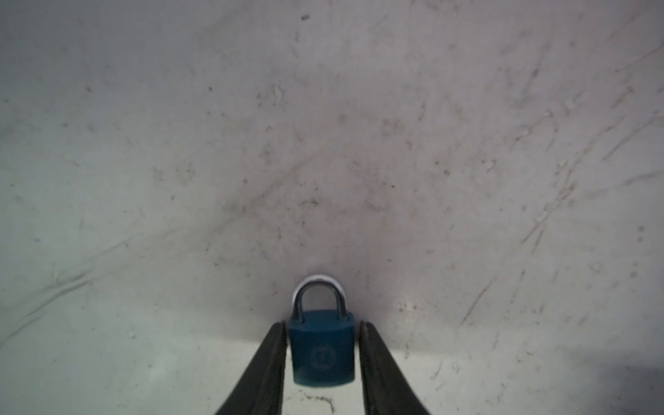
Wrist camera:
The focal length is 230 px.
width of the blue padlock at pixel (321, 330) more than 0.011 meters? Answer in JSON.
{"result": true}

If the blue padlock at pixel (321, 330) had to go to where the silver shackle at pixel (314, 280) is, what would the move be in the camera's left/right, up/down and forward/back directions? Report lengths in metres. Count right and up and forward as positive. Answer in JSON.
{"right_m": -0.003, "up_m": 0.016, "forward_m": 0.005}

